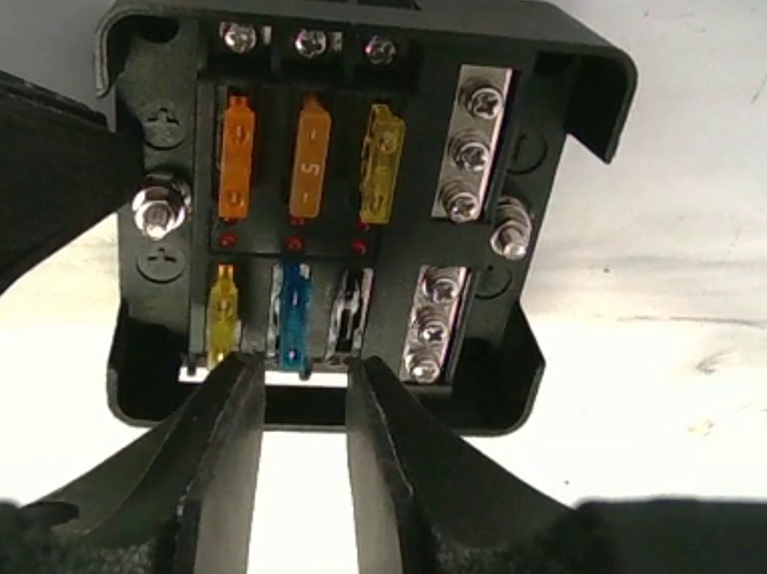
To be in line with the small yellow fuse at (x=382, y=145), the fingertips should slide 0.017 m to the right.
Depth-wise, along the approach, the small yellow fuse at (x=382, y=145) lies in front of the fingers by 0.023 m.
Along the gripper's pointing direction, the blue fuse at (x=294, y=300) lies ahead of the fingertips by 0.015 m.
